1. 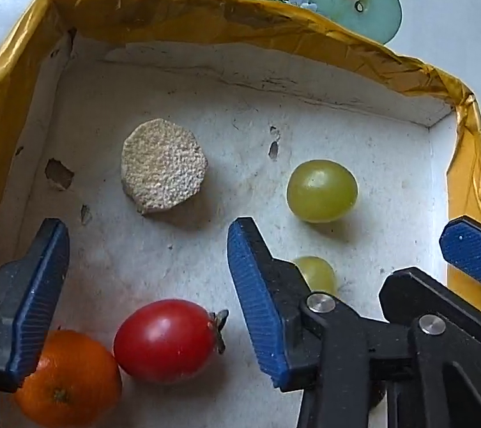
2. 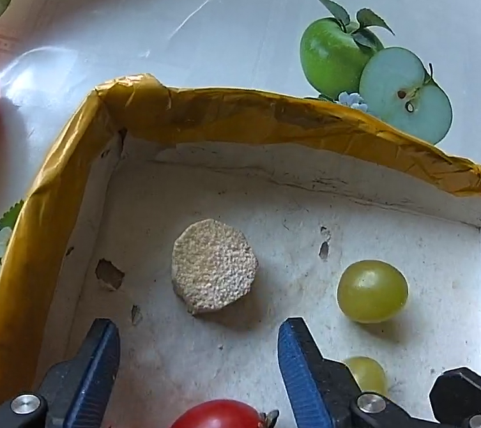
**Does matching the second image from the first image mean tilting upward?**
yes

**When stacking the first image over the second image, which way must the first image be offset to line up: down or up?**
down

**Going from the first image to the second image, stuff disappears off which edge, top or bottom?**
bottom

